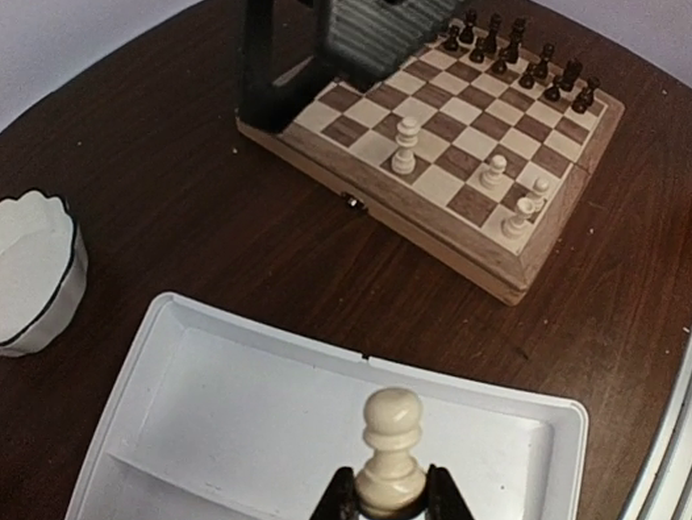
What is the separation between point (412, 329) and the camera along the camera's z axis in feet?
0.964

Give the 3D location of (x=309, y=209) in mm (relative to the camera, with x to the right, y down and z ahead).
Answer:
(-28, -39, 345)

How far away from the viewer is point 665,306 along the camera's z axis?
0.975ft

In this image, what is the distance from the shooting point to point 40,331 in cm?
26.0

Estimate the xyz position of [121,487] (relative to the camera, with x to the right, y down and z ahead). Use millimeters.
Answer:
(-145, 142, 232)

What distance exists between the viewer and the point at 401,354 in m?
0.285

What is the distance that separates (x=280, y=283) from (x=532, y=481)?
0.215m

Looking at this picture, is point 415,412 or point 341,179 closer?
point 415,412

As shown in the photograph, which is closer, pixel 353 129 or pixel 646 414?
pixel 646 414

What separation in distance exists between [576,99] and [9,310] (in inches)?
21.54

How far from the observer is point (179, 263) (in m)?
0.321

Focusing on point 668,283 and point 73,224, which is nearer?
point 73,224

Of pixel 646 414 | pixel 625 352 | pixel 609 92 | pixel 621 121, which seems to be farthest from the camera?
pixel 609 92

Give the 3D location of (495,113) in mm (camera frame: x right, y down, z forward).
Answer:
(133, -133, 370)

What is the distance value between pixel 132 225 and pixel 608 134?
44.2 centimetres

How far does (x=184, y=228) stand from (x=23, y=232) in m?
0.158

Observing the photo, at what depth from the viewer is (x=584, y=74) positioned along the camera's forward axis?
459mm

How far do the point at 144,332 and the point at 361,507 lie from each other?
8.22 inches

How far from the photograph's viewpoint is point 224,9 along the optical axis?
0.524 meters

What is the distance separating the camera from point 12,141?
40.4 centimetres

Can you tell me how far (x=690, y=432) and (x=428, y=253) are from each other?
0.815 feet

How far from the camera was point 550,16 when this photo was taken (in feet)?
1.764

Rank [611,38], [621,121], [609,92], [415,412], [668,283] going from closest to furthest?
1. [415,412]
2. [668,283]
3. [621,121]
4. [609,92]
5. [611,38]
